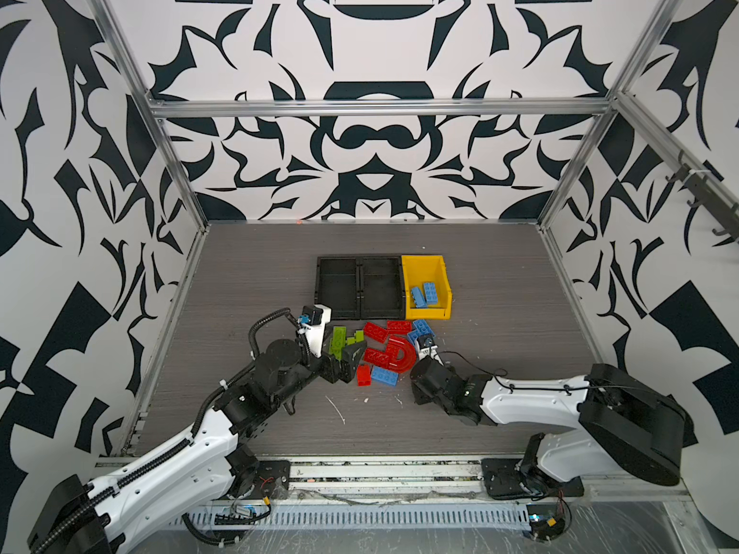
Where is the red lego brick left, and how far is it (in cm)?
(371, 330), 95.7 cm
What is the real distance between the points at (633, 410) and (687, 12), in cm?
82.0
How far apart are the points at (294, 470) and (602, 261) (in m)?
0.959
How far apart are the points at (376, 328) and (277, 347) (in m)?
0.421
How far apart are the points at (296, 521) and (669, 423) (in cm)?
64.9
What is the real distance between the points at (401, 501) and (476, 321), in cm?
48.7
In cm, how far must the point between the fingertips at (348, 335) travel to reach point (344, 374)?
10.2
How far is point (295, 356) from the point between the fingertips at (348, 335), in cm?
19.9
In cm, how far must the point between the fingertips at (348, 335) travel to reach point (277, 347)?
20.6
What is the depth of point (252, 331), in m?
0.531
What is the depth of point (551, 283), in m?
1.118
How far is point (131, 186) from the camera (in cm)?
90.7
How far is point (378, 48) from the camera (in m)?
0.862
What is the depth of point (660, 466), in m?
0.424
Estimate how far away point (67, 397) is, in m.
0.698
